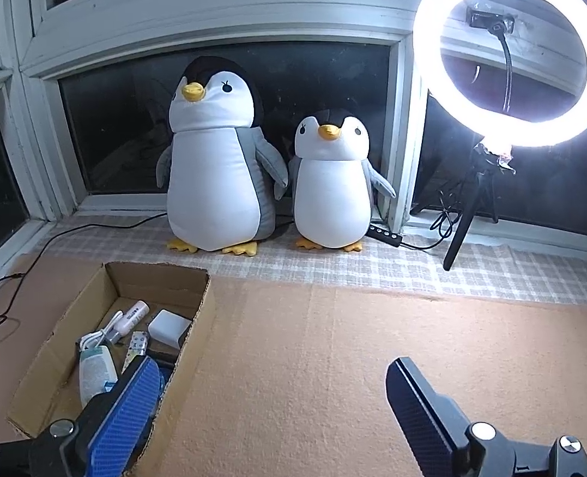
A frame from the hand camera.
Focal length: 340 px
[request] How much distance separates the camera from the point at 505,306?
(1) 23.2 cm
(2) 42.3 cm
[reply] 2
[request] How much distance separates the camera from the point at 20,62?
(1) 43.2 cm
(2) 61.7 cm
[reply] 1
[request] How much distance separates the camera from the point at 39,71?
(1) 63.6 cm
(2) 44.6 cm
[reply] 2
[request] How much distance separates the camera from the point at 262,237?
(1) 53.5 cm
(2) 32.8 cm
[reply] 1
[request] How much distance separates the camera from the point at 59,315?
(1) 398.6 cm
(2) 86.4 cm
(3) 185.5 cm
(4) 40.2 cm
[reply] 4
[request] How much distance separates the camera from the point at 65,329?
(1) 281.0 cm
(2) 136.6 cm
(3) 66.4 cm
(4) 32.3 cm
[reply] 4
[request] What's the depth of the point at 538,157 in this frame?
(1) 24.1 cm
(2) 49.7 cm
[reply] 2
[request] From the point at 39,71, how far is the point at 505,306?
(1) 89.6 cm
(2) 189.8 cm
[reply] 1
